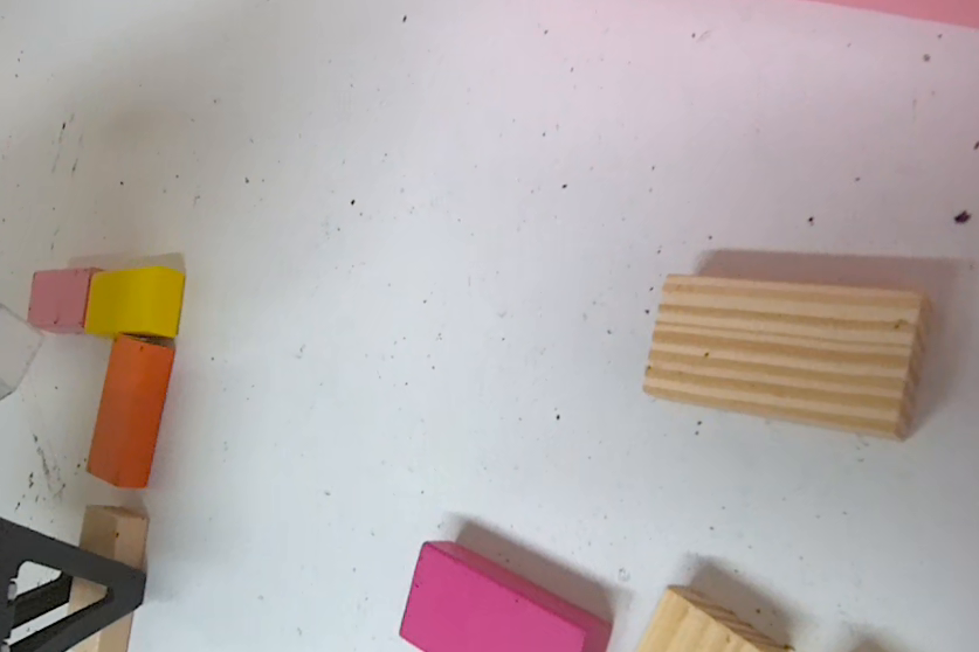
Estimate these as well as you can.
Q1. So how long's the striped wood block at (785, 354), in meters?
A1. 0.060

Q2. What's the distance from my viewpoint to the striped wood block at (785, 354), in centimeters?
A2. 18.1

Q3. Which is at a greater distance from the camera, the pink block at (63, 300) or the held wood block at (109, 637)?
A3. pink block

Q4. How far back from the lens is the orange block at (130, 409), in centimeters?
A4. 33.9

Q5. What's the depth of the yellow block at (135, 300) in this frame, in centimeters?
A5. 35.1

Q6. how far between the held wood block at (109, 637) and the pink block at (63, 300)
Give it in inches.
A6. 6.3

